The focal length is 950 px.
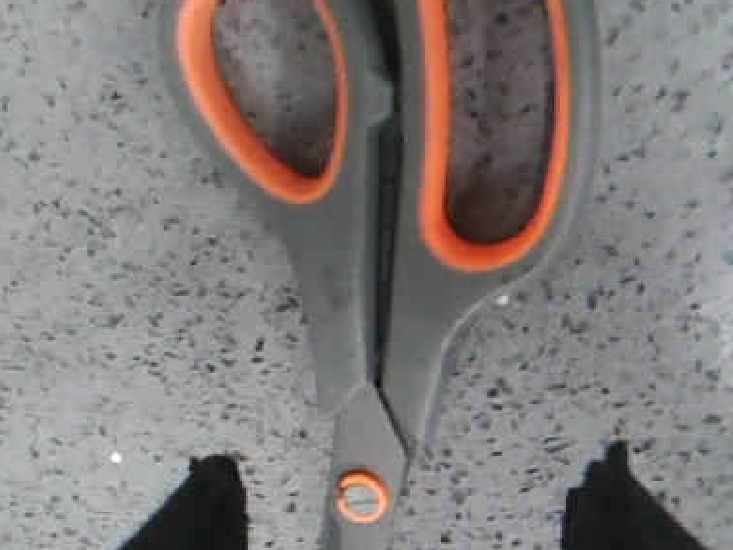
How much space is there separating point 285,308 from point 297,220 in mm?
25

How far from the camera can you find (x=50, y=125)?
193mm

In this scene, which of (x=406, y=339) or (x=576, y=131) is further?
(x=406, y=339)

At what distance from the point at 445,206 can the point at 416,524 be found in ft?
0.23

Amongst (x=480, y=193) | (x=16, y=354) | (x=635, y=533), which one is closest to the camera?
(x=635, y=533)

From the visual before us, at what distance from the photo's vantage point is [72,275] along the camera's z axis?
20.3 cm

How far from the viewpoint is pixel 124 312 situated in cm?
20.2

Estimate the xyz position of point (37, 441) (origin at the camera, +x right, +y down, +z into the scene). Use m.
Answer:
(-0.074, 0.037, 0.220)

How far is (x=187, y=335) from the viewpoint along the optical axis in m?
0.20

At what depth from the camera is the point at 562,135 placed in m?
0.15

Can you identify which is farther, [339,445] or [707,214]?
[339,445]

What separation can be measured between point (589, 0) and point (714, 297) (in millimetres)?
57

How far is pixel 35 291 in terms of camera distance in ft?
0.68

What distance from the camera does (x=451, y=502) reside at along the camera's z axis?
0.643 ft

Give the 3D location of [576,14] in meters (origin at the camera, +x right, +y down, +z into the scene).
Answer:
(0.033, -0.041, 0.149)

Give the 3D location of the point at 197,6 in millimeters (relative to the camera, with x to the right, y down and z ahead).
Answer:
(-30, -47, 167)

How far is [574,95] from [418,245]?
0.04 m

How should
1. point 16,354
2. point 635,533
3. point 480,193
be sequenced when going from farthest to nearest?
point 16,354, point 480,193, point 635,533

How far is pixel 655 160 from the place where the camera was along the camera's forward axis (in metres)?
0.16

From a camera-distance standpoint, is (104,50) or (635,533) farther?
(104,50)

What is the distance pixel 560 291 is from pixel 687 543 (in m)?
0.09

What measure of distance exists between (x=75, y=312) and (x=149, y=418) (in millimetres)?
28

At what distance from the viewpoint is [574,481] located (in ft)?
0.61
